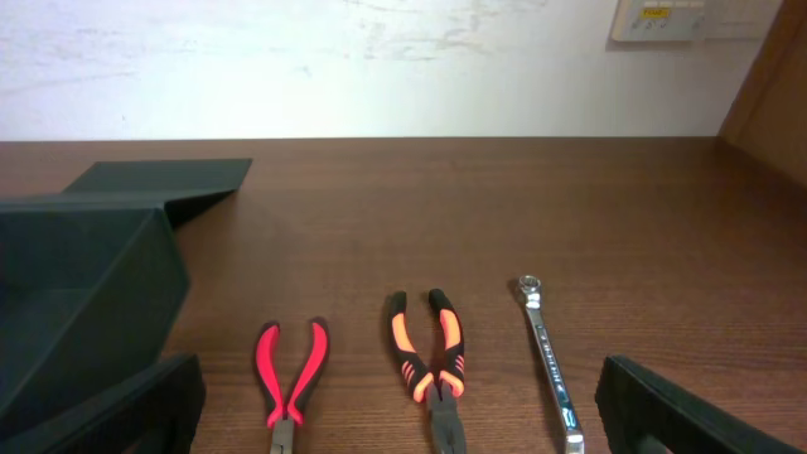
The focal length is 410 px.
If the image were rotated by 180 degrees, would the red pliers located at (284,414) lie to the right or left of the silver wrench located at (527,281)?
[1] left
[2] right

2

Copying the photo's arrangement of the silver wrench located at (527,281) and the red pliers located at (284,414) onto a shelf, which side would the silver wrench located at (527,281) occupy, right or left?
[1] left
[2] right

2

